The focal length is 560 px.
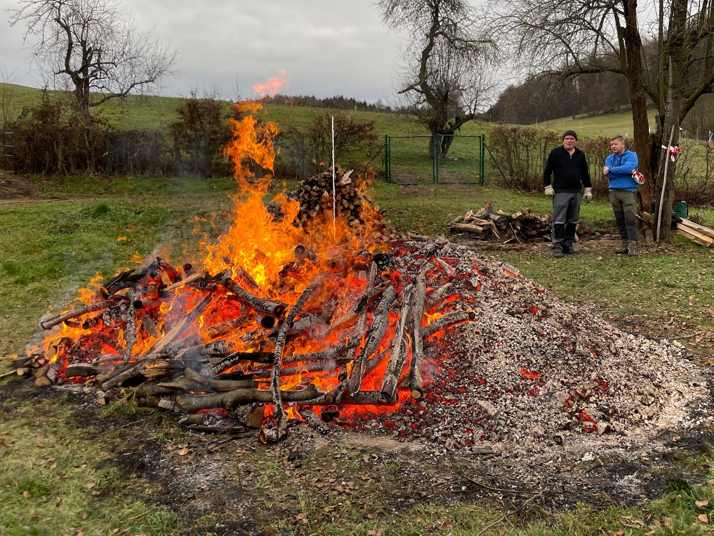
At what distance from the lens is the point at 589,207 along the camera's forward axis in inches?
655

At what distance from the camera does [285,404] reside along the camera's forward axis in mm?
4133

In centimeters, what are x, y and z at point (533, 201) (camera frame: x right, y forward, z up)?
(548, 1710, 205)

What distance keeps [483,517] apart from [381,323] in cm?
195

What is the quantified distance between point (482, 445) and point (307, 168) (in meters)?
16.6

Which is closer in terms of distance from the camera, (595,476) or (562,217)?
(595,476)

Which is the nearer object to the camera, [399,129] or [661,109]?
[661,109]

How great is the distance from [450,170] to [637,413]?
17527 mm

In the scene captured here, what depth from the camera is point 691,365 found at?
5116 mm

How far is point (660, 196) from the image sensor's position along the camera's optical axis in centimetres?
1113

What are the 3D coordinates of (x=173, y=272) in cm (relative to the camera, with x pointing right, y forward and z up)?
(-187, 579, -4)

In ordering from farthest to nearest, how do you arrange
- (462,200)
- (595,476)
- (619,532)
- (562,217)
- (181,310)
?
(462,200) → (562,217) → (181,310) → (595,476) → (619,532)

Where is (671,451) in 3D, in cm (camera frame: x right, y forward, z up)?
(209, 362, -122)

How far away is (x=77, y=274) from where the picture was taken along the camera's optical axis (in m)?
8.62

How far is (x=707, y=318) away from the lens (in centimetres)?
647

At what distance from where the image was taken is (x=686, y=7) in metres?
10.5

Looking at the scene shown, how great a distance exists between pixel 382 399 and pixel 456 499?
1018 millimetres

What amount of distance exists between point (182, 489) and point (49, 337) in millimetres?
3249

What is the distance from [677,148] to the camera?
10518 millimetres

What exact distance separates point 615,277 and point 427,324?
5.09 m

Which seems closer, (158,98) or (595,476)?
(595,476)

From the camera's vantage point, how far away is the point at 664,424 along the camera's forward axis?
4.02 m

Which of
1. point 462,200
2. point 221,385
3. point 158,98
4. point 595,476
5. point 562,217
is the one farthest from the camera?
point 158,98
